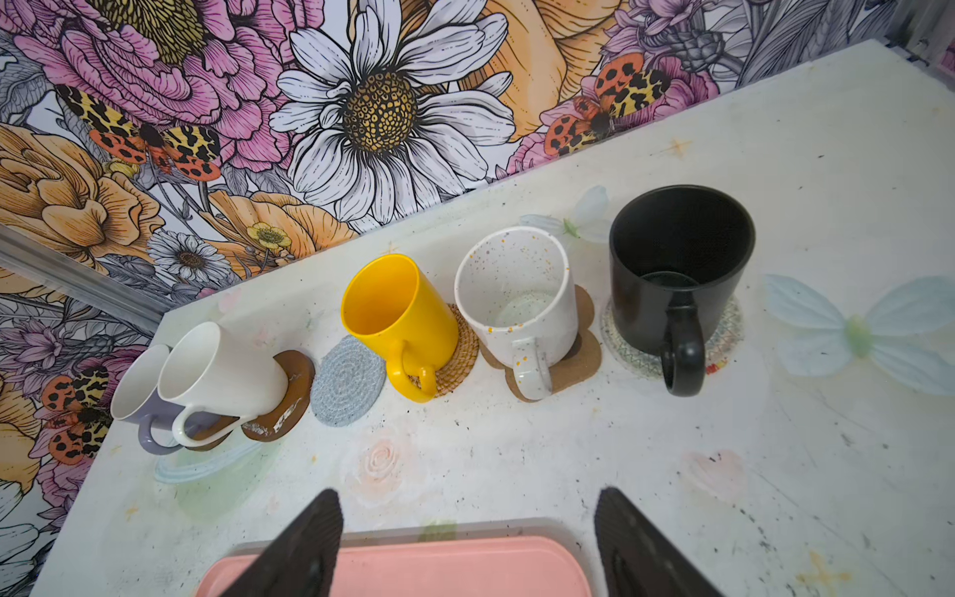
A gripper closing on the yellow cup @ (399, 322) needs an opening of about 7.4 centimeters.
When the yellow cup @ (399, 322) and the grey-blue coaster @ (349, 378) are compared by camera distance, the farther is the grey-blue coaster.
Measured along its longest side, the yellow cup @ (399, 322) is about 11.8 centimeters.
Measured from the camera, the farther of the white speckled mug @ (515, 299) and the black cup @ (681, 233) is the white speckled mug.
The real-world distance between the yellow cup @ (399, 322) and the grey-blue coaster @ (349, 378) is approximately 15.9 centimeters.
